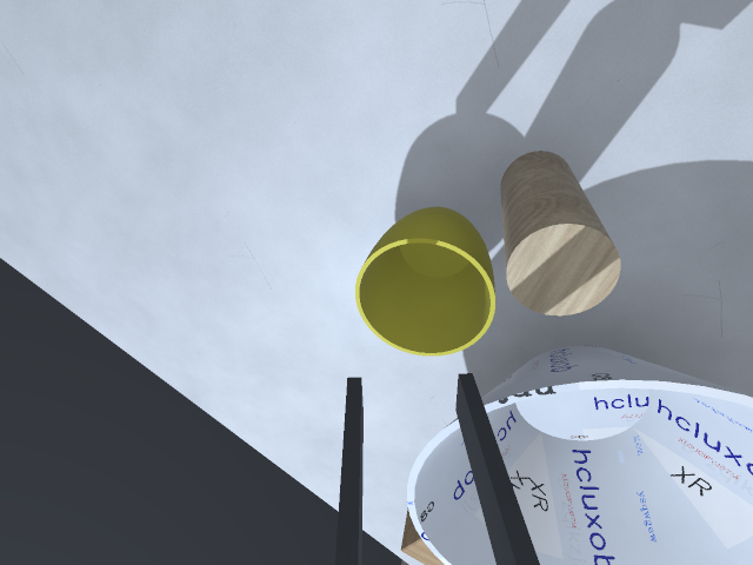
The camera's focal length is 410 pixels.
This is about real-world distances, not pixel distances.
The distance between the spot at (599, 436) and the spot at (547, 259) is 181 mm.
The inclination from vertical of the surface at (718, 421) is 32°.
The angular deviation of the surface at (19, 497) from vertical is 0°.
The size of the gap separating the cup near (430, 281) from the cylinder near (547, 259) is 10 mm.
